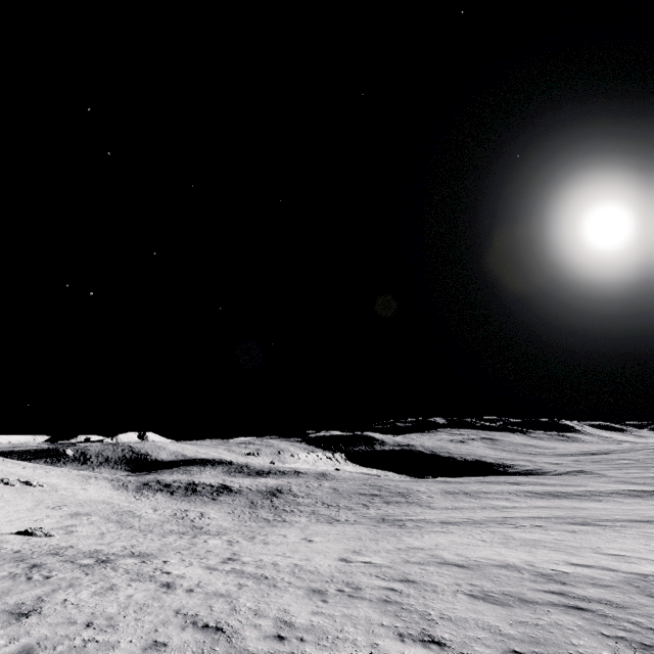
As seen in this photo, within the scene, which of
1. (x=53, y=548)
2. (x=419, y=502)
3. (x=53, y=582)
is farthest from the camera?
(x=419, y=502)

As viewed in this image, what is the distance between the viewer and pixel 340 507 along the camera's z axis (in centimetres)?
3981

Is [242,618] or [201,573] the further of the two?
[201,573]

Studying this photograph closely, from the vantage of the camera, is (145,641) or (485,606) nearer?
(145,641)

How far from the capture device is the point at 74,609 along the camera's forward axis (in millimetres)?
7090

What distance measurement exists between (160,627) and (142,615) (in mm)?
904

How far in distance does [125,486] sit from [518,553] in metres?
58.7

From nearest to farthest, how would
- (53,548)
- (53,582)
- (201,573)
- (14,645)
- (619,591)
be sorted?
1. (14,645)
2. (619,591)
3. (53,582)
4. (201,573)
5. (53,548)

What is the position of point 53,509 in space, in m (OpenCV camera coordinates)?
(-24.79, 16.54, 29.66)

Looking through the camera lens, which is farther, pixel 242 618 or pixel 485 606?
pixel 485 606

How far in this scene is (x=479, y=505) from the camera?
3919 centimetres

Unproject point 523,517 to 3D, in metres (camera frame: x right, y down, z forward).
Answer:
(15.40, 14.92, 25.59)

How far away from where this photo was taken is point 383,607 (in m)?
7.43

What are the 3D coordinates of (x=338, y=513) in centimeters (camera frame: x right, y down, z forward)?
(129, 2042, 3581)

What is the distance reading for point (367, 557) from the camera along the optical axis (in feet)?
43.8

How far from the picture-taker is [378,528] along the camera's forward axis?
76.9 ft

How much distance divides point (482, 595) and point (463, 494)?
4772 cm

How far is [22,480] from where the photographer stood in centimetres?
3991

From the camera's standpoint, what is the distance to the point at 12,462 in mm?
57625

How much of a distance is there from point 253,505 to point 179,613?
3952 centimetres

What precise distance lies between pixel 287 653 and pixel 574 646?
16.5 feet

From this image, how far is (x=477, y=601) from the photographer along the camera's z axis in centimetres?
787

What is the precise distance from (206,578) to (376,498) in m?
42.0
